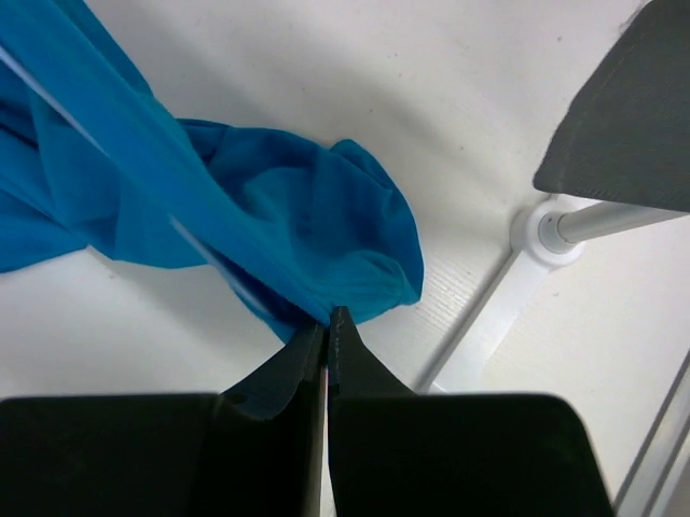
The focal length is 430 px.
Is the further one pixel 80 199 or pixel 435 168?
pixel 435 168

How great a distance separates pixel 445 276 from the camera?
0.367 meters

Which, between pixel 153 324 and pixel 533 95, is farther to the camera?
pixel 533 95

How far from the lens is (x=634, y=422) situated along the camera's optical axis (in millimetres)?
384

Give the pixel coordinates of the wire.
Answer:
(194, 242)

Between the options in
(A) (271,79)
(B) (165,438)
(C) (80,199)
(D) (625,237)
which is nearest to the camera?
(B) (165,438)

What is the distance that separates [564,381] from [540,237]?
0.432 feet

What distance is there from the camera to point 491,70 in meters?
0.392

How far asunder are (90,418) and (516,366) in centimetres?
38.6

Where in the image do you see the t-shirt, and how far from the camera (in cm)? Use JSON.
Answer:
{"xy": [302, 226], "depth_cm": 33.3}

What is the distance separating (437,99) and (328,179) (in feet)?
0.433

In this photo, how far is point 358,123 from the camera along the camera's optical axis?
367 mm

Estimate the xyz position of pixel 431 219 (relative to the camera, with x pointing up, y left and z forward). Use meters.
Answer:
(0.037, -0.073, 0.370)

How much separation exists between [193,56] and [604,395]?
1.522ft

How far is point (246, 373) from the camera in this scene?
13.14 inches

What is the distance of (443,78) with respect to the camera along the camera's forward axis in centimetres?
38.4

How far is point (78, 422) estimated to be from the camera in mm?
32

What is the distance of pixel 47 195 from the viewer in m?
0.287

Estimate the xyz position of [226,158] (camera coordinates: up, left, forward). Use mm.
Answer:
(79, 92, 325)
